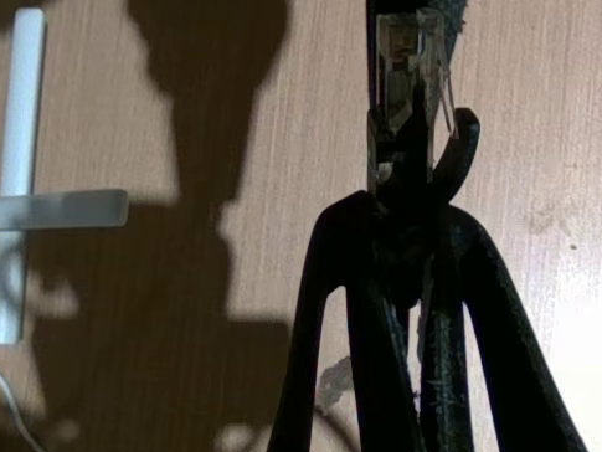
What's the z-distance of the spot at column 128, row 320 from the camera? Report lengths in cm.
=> Roughly 40.7 cm
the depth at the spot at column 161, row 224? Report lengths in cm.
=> Roughly 41.3 cm
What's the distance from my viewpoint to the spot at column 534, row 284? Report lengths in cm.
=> Roughly 38.1 cm
